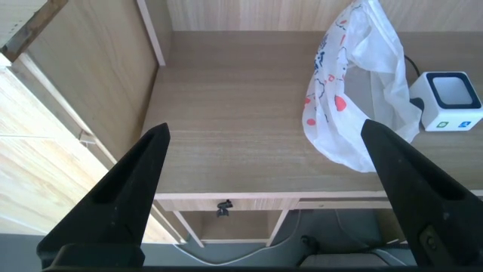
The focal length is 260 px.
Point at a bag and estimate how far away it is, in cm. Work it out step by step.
Location: (358, 91)
Opposite edges: (304, 103), (405, 74)
Size in the image = sqrt((405 - 304)**2 + (103 - 74)**2) = 105 px
Actual size ~ 21.7 cm
Depth = focal length * actual size / size in the image = 260 * 21.7 / 105 = 53.7 cm
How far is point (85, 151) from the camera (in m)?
0.383
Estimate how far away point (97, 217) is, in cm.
7.9
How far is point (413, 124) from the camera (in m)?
0.428
